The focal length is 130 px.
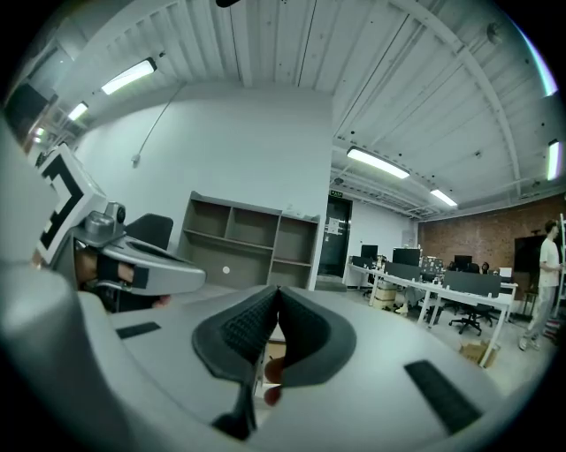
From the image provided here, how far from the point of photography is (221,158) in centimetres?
96.4

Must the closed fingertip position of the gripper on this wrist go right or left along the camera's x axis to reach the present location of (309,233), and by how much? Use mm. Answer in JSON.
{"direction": "right", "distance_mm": 210}

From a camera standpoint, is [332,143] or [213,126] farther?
[332,143]

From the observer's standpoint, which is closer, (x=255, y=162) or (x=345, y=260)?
(x=255, y=162)

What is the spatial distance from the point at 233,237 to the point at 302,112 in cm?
133.3

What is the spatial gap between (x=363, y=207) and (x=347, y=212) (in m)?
0.567

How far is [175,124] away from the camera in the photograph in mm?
967

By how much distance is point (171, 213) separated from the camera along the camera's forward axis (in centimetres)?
88.3

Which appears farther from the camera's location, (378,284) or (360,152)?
(378,284)

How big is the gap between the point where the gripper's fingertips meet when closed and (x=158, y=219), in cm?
90.4

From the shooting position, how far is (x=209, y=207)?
0.907 metres

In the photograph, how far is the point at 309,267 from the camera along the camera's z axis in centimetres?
84.5

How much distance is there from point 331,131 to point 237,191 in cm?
104.2

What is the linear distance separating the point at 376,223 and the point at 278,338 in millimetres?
4481

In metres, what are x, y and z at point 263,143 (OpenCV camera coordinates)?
(-0.157, -0.666, 1.008)

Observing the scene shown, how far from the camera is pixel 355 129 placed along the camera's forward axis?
1.613m

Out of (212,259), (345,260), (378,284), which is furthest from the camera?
(345,260)

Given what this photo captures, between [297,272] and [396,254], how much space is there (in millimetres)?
2419

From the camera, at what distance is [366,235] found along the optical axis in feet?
12.048

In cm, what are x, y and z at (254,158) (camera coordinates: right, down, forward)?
(-22.0, -51.6, 98.6)

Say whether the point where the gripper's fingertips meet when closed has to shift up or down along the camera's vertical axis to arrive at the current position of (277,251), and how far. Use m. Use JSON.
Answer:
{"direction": "down", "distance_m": 0.143}

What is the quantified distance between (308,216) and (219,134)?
3.424ft

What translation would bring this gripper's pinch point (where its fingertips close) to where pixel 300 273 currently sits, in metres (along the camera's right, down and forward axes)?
(0.137, 0.304, 0.807)

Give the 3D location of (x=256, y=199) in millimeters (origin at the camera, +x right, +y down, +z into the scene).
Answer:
(-189, -177, 953)

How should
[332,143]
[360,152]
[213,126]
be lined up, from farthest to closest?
1. [332,143]
2. [360,152]
3. [213,126]

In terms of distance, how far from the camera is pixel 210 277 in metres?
0.860

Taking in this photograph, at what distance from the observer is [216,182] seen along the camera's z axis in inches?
37.00
